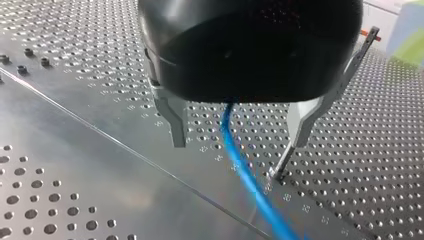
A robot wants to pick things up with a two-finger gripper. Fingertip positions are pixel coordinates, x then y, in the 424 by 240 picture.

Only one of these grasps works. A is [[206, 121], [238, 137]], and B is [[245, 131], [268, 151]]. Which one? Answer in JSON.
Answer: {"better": "A", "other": "misses"}

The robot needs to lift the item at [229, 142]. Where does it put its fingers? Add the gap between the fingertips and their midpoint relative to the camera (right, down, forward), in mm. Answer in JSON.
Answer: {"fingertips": [[216, 133], [232, 126]], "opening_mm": 24, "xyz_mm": [10, 1, 328]}

